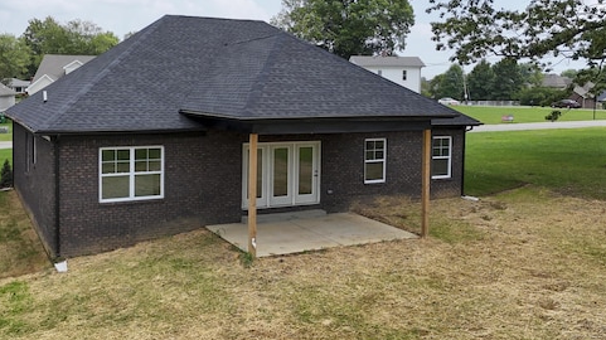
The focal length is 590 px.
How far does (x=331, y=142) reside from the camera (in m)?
15.8

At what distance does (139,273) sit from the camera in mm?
10749

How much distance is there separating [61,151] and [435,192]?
37.4 feet

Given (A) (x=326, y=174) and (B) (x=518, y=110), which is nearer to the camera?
(A) (x=326, y=174)

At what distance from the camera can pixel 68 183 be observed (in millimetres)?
12160

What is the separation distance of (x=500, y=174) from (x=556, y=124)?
30087mm

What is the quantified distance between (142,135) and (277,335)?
21.4ft

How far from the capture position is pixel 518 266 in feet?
37.5

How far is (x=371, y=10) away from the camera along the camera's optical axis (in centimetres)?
7596

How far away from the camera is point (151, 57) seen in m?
15.8

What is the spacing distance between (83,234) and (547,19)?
1626 centimetres

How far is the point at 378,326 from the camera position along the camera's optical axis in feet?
27.4

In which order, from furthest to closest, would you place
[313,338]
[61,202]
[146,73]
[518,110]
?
[518,110], [146,73], [61,202], [313,338]

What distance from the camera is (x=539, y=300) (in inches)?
376

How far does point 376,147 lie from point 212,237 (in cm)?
596

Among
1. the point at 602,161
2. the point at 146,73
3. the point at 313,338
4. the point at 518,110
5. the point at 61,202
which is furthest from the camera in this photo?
the point at 518,110

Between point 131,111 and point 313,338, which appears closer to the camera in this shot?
point 313,338

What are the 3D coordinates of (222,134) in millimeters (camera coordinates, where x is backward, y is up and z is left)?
(-13914, 850, 1908)

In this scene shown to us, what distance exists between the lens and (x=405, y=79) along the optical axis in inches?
2893

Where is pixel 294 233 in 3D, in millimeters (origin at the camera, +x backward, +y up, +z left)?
(-13400, -1434, 204)

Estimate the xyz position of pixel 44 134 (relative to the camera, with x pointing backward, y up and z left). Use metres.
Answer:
(-11.48, 0.71, 5.10)

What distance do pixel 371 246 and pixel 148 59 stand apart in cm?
783
